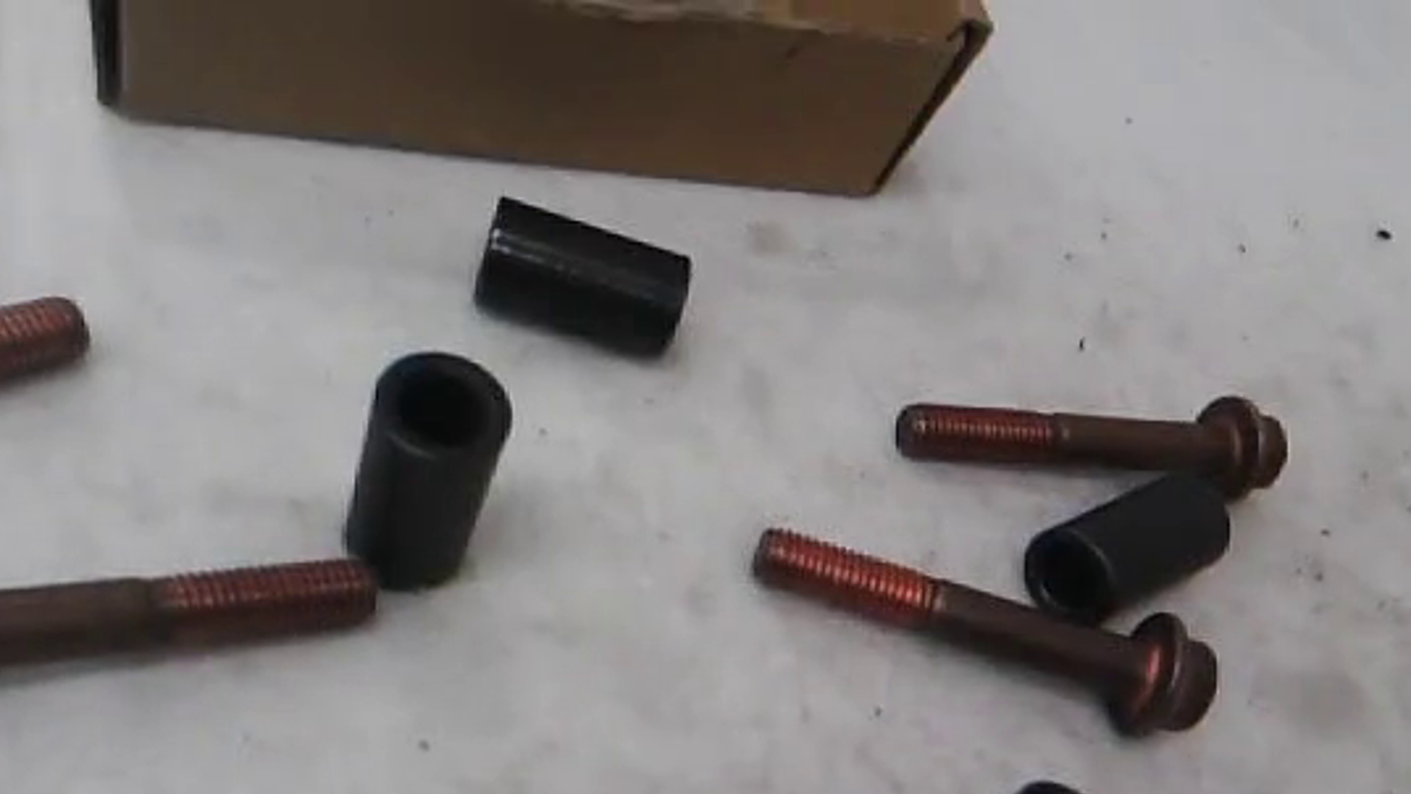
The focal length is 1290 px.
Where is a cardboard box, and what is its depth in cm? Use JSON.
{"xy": [786, 93], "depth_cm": 23.7}
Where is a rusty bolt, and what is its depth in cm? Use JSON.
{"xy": [1238, 445], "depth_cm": 24.1}
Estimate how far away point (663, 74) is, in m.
0.227
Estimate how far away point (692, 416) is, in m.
0.220
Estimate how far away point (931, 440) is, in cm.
22.7
